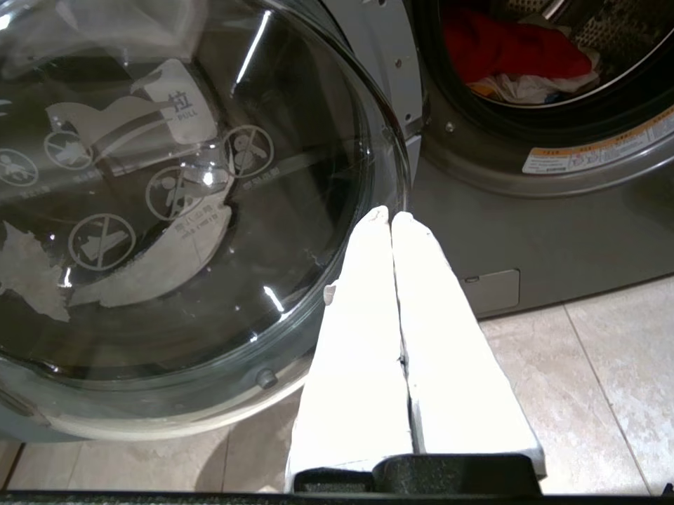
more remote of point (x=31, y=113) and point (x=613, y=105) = point (x=613, y=105)
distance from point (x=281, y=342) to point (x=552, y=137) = 45.7 centimeters
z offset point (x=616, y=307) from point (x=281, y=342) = 32.0 centimeters
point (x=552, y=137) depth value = 62.6 centimeters
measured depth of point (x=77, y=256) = 38.9 centimeters
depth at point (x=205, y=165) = 41.1 centimeters
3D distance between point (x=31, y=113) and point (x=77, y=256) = 11.9 centimeters
